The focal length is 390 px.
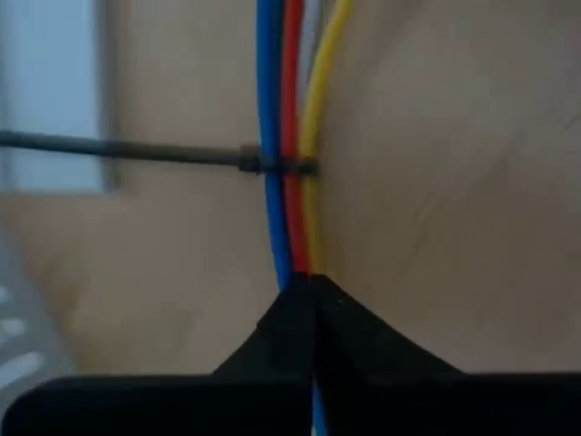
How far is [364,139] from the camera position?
115 millimetres

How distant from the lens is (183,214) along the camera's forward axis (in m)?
0.128

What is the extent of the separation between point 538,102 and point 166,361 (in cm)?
13.8

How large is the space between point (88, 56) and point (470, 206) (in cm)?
12.9

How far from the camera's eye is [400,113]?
11.2 cm

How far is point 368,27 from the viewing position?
112 millimetres

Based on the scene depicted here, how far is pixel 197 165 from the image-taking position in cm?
12.6

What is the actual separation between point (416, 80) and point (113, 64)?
97 mm

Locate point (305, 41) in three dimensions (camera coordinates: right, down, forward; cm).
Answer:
(0.4, -5.1, 11.4)

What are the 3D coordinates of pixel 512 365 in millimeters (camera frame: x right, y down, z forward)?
(63, 41, 111)

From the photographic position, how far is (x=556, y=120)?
10.4 cm

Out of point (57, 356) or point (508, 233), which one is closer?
point (508, 233)

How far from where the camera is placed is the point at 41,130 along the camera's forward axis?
134 mm

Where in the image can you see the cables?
[295, 182]

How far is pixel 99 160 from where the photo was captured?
0.130 meters

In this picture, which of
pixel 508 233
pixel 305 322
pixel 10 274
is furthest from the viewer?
pixel 10 274

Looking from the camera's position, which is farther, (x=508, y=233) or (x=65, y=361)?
(x=65, y=361)

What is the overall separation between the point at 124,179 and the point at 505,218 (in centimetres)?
11.8

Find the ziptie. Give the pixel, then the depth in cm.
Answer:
(95, 144), 13.0 cm
